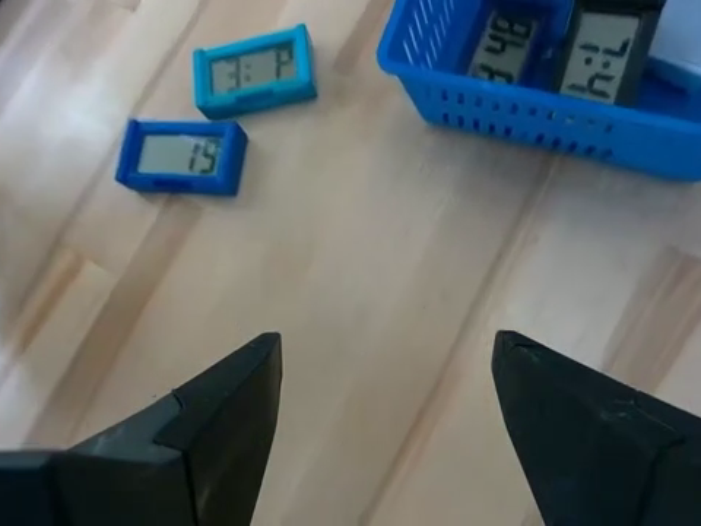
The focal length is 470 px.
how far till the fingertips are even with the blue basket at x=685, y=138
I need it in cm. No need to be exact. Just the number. 7
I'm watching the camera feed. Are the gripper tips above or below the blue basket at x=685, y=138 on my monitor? Below.
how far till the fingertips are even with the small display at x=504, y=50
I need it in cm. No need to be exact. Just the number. 14
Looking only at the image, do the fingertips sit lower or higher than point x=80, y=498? Higher.
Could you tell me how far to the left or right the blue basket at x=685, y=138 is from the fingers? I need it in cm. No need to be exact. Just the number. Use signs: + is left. -11
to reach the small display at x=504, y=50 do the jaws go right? Yes.
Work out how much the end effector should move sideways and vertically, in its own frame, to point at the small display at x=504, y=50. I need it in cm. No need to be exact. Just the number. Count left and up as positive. -6, 8
